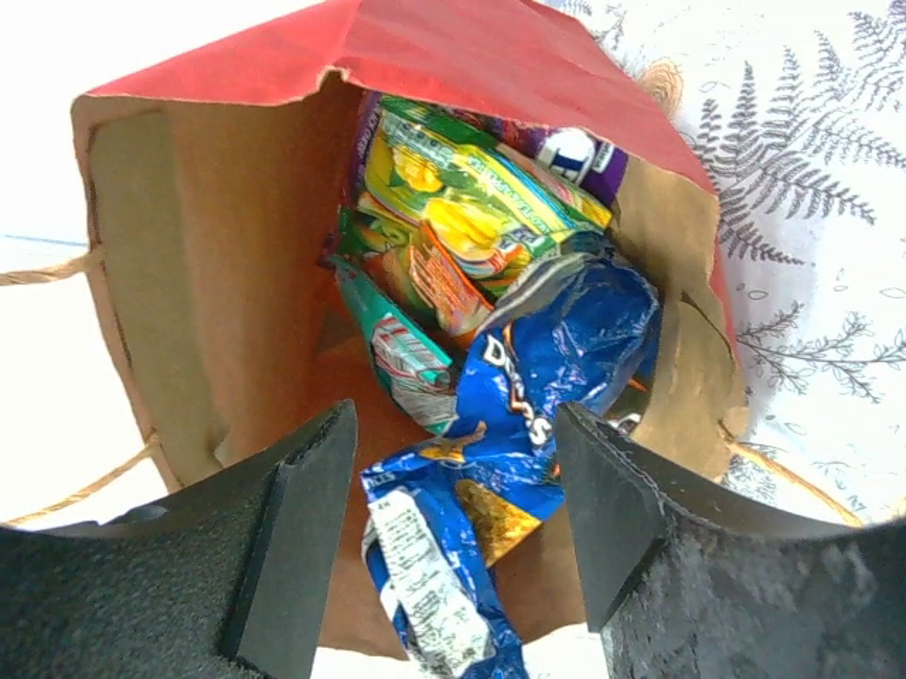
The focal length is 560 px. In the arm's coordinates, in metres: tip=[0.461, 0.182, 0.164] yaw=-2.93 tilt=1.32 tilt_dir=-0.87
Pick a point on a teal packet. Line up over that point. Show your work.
Teal packet: at (398, 355)
Spot straight below the gripper: (796, 419)
Error right in the image ≈ -0.164 m
Error up in the image ≈ 0.039 m
Image right, in the arm's axes = (cos(yaw), sin(yaw)) = (cos(-2.93), sin(-2.93)) = (-0.978, -0.210)
Image up, in the arm's axes = (-sin(yaw), cos(yaw)) = (0.210, -0.978)
Move = error right × image right + error up × image up = -0.164 × (-0.978, -0.210) + 0.039 × (0.210, -0.978) = (0.169, -0.004) m
Target = tip + move = (0.461, 0.182) + (0.169, -0.004) = (0.630, 0.178) m
Distance to move = √(0.169² + (-0.004)²) = 0.169 m
Already lined up (within 0.02 m)? 0.169 ≥ 0.02, so no
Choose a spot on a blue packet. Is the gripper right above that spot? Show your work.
Blue packet: at (552, 368)
Spot straight below the gripper: (796, 419)
Error right in the image ≈ -0.038 m
Error up in the image ≈ 0.020 m
Image right, in the arm's axes = (cos(yaw), sin(yaw)) = (cos(-2.93), sin(-2.93)) = (-0.978, -0.210)
Image up, in the arm's axes = (-sin(yaw), cos(yaw)) = (0.210, -0.978)
Move = error right × image right + error up × image up = -0.038 × (-0.978, -0.210) + 0.020 × (0.210, -0.978) = (0.041, -0.012) m
Target = tip + move = (0.461, 0.182) + (0.041, -0.012) = (0.502, 0.170) m
Distance to move = √(0.041² + (-0.012)²) = 0.043 m
Lined up (within 0.02 m)? 0.043 ≥ 0.02, so no
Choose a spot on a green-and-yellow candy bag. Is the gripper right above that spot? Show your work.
Green-and-yellow candy bag: at (453, 212)
Spot straight below the gripper: (796, 419)
Error right in the image ≈ -0.131 m
Error up in the image ≈ 0.119 m
Image right, in the arm's axes = (cos(yaw), sin(yaw)) = (cos(-2.93), sin(-2.93)) = (-0.978, -0.210)
Image up, in the arm's axes = (-sin(yaw), cos(yaw)) = (0.210, -0.978)
Move = error right × image right + error up × image up = -0.131 × (-0.978, -0.210) + 0.119 × (0.210, -0.978) = (0.153, -0.089) m
Target = tip + move = (0.461, 0.182) + (0.153, -0.089) = (0.614, 0.093) m
Distance to move = √(0.153² + (-0.089)²) = 0.177 m
Lined up (within 0.02 m)? 0.177 ≥ 0.02, so no
